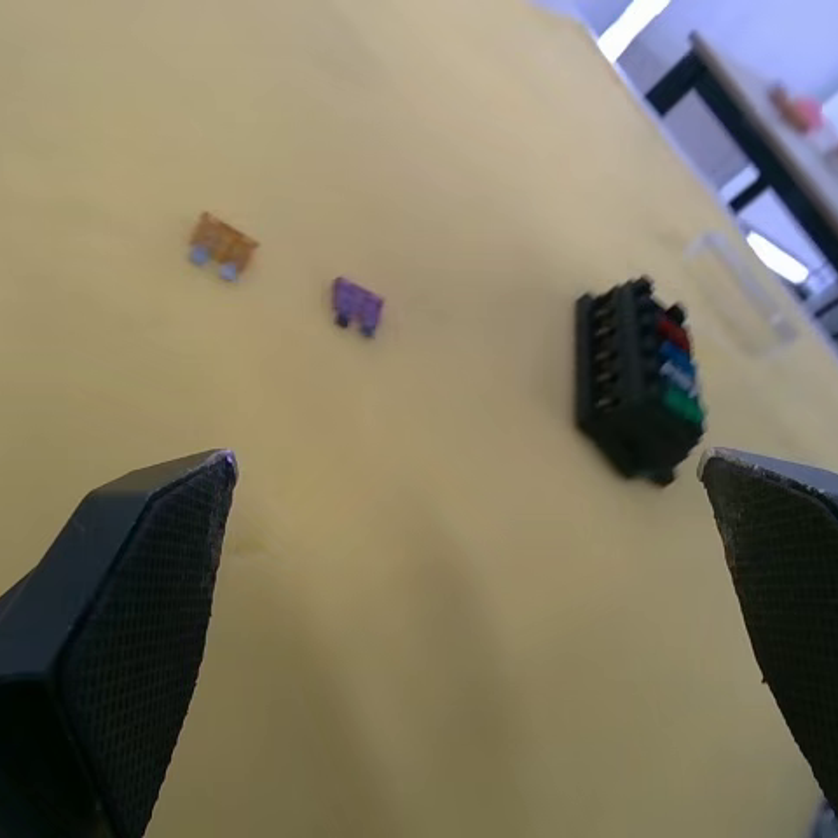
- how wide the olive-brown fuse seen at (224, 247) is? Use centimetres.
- Best guess: 1.9 cm.
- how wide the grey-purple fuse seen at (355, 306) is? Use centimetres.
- Best guess: 1.7 cm.
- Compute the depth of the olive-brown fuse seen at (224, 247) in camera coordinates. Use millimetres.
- About 208 mm.
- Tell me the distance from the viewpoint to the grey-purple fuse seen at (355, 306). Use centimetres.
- Around 22.7 cm.
